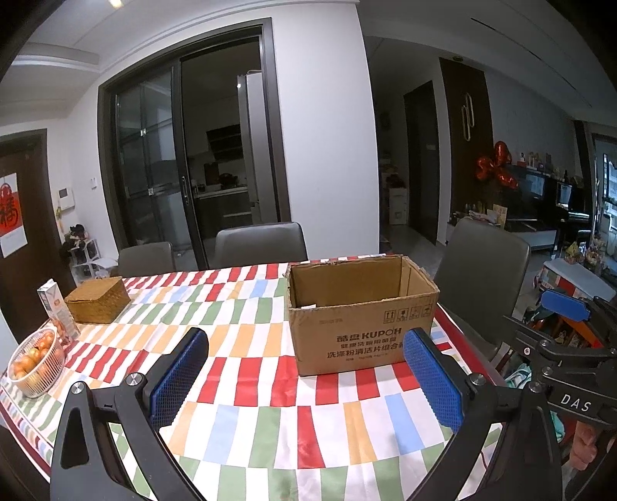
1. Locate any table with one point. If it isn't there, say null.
[247, 389]
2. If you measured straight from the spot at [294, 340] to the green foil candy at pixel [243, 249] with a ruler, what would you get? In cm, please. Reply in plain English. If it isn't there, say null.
null
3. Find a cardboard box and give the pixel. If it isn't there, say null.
[363, 312]
